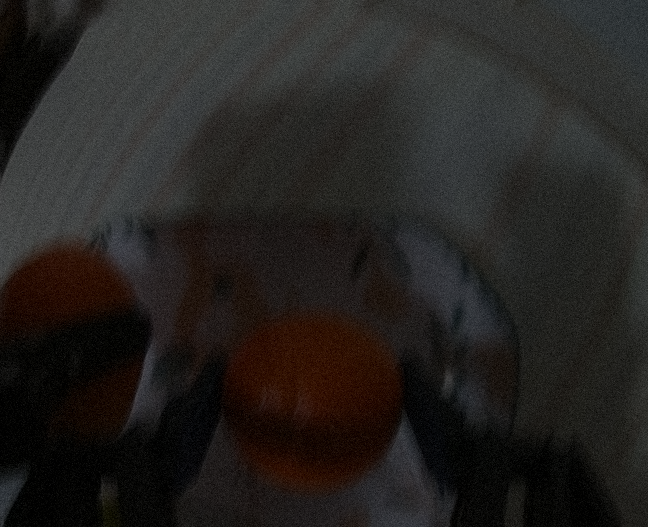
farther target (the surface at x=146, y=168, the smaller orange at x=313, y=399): The surface at x=146, y=168
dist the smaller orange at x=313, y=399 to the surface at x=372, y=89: 13.9 cm
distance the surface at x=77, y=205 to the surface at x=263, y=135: 16.0 cm
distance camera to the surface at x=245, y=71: 16.0 cm
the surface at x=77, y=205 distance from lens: 18.4 cm
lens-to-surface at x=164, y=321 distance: 14.3 cm
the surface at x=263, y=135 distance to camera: 14.9 cm
